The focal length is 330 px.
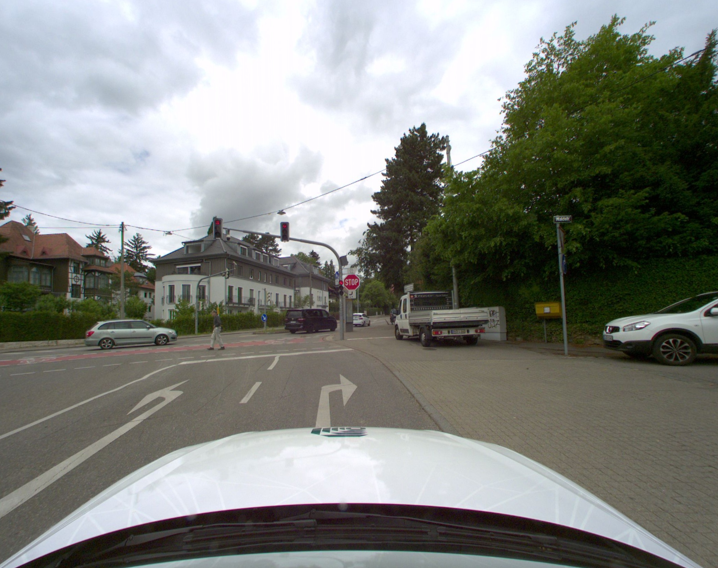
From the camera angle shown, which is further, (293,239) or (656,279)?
(293,239)

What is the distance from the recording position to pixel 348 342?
1535cm

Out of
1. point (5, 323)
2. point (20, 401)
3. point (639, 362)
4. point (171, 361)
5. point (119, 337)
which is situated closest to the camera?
point (20, 401)

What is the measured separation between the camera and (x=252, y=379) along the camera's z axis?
6874mm

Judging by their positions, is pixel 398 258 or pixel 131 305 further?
pixel 131 305

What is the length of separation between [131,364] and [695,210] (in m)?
17.0

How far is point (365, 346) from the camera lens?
43.4 feet

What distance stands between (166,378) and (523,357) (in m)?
9.11

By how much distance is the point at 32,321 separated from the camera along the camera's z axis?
2365 cm

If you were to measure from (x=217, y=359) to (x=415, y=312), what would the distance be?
7658 mm

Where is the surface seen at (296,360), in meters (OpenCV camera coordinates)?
(-1.89, 2.23, 9.66)

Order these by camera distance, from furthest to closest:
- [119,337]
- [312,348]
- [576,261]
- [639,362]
1. [119,337]
2. [312,348]
3. [576,261]
4. [639,362]

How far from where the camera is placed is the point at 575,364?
25.8ft

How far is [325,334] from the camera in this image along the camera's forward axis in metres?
21.8

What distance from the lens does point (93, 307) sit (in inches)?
1410

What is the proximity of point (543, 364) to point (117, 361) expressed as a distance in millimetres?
12659

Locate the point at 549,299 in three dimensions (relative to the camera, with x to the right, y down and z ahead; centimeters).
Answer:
(700, 60, 1301)

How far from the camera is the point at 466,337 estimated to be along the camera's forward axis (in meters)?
13.0

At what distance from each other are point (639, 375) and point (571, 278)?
6400 mm

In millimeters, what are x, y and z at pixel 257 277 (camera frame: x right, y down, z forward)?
(-15804, -932, 50282)

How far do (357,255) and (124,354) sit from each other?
1950 cm

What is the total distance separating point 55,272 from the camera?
44.5m

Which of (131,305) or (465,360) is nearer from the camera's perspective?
(465,360)
